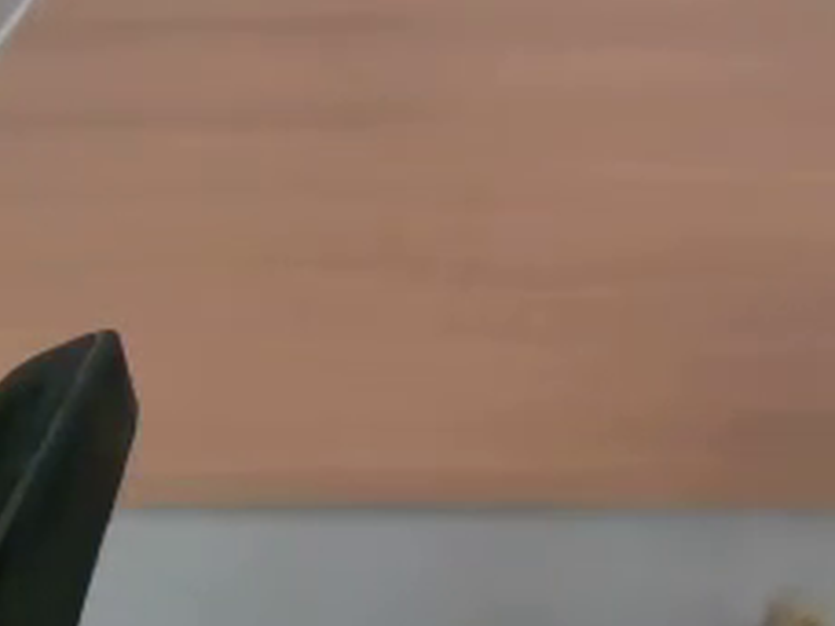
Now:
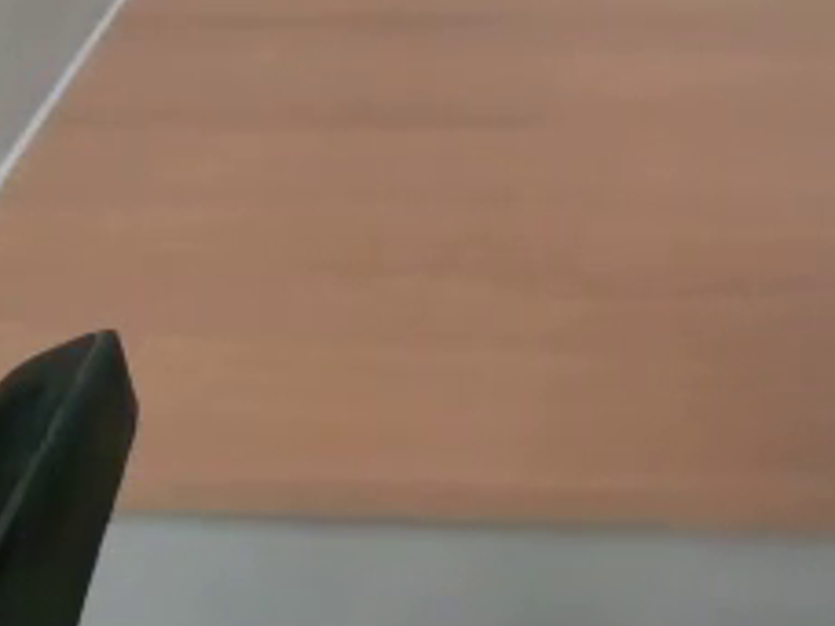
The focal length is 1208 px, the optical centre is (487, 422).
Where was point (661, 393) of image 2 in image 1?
[532, 377]
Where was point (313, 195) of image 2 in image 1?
[204, 194]
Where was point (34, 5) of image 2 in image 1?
out of view
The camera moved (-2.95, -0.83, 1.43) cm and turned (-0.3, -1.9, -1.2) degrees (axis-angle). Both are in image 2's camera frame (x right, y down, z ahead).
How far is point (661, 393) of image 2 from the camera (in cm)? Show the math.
In image 1: (532, 377)
Lens distortion: small
Corrected for the turn = (532, 377) rotated by (0.3, 1.9, 1.2) degrees = (573, 372)
Disparity in x = 573 - 661 = -88 px
Pixels from centre = 573 - 487 = 86 px
Depth = (focal length * move right - pixels from centre * move ahead) / disparity = (1208 * (-2.95) - 86 * 1.43) / (-88) = (-3563.6 - 122.98) / (-88) = -3686.58 / (-88) = 41.9 cm
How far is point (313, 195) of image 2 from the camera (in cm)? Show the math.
In image 1: (204, 194)
Lens distortion: small
Corrected for the turn = (204, 194) rotated by (0.3, 1.9, 1.2) degrees = (251, 184)
Disparity in x = 251 - 313 = -62 px
Pixels from centre = 251 - 487 = -236 px
Depth = (focal length * move right - pixels from centre * move ahead) / disparity = (1208 * (-2.95) - (-236) * 1.43) / (-62) = (-3563.6 - (-337.48)) / (-62) = -3226.12 / (-62) = 52.0 cm
